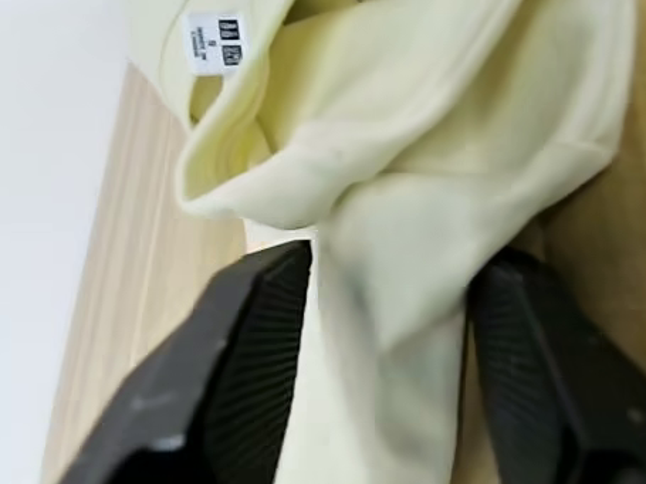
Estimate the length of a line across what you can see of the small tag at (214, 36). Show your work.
Physical span: about 1.8 cm
Opposite edges: (214, 13), (214, 74)
Span in the image = 74 - 13 = 61 px
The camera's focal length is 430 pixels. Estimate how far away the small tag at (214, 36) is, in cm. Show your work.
Depth = focal length * physical span / span in the image = 430 * 1.8 / 61 = 12.7 cm
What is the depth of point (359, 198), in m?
0.090
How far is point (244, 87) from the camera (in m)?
0.117
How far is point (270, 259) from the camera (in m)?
0.082
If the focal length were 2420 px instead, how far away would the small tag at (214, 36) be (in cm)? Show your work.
Depth = focal length * physical span / span in the image = 2420 * 1.8 / 61 = 71.4 cm
